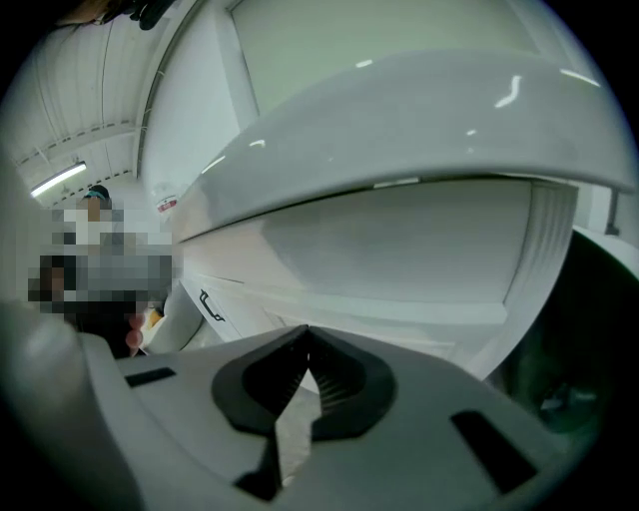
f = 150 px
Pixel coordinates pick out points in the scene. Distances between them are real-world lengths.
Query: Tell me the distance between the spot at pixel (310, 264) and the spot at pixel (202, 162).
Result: ~1262 mm
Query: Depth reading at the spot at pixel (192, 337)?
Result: ~1008 mm
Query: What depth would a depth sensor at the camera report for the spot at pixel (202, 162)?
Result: ~833 mm
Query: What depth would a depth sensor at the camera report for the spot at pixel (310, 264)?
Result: ~135 mm
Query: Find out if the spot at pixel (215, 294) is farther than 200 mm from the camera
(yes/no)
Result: Yes
